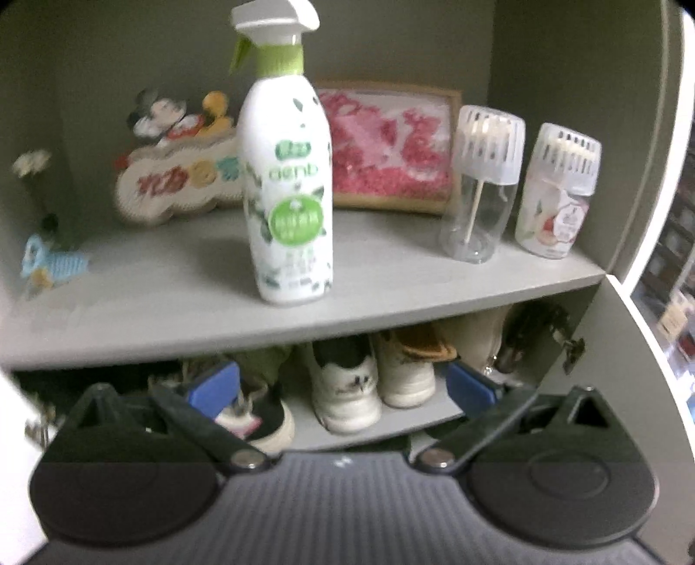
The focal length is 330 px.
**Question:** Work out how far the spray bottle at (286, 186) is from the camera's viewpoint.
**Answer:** Its depth is about 20.2 cm.

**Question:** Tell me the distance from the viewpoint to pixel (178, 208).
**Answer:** 37.6 cm, roughly.

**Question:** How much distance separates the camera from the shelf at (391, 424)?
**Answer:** About 43.1 cm from the camera.

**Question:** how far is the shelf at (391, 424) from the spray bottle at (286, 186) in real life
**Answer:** Around 36.4 cm, point to point.

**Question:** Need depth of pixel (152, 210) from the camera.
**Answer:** It's roughly 36.6 cm from the lens.

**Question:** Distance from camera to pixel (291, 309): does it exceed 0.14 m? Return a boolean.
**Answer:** true

